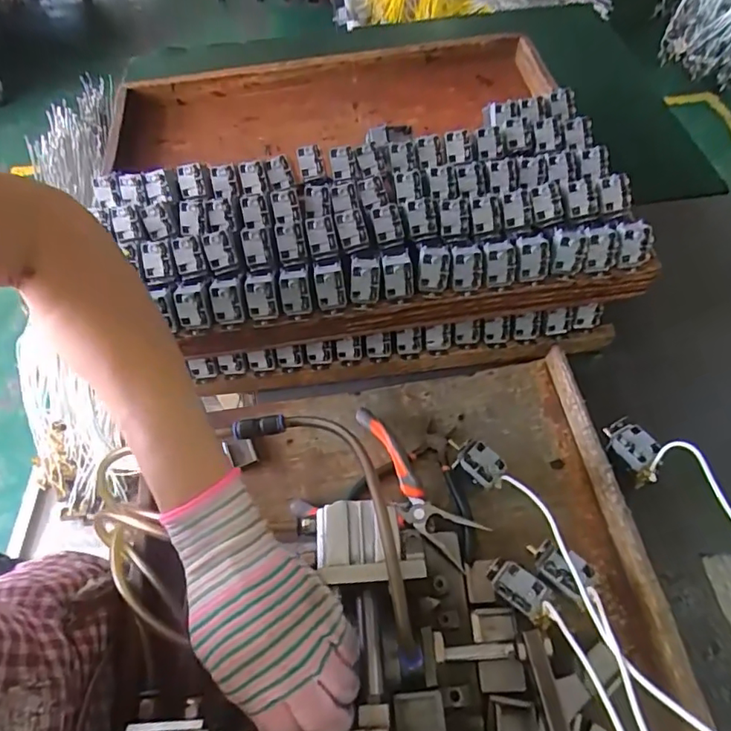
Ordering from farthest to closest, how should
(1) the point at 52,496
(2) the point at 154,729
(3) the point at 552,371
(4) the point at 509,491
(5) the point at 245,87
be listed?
(1) the point at 52,496 > (5) the point at 245,87 > (3) the point at 552,371 > (4) the point at 509,491 > (2) the point at 154,729

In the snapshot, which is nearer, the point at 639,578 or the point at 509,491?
the point at 639,578

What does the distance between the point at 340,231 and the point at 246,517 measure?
0.805 feet

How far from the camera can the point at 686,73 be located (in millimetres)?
2174

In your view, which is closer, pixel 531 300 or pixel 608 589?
pixel 608 589

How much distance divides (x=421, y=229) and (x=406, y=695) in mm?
352

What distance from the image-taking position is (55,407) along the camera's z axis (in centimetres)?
117.1

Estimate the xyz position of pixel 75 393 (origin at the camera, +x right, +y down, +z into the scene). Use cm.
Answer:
(-62.3, 5.9, 114.3)

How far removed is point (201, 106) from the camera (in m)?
0.708

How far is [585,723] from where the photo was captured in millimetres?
364

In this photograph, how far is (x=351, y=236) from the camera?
454 millimetres

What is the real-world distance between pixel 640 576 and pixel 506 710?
0.136 meters

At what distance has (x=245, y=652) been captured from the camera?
0.280 meters

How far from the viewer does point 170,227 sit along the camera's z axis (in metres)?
0.485

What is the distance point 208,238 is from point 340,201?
0.403 ft

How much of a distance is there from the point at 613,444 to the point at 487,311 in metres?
0.149

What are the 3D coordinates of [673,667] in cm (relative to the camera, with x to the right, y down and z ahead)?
(20.6, 20.2, 35.7)

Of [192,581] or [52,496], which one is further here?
[52,496]

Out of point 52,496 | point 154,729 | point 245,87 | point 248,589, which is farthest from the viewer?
point 52,496

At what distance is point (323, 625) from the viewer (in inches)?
11.98

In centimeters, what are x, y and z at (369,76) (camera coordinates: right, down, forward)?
(0.6, -38.2, 70.9)

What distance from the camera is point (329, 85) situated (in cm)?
70.4

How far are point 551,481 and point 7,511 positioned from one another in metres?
1.438
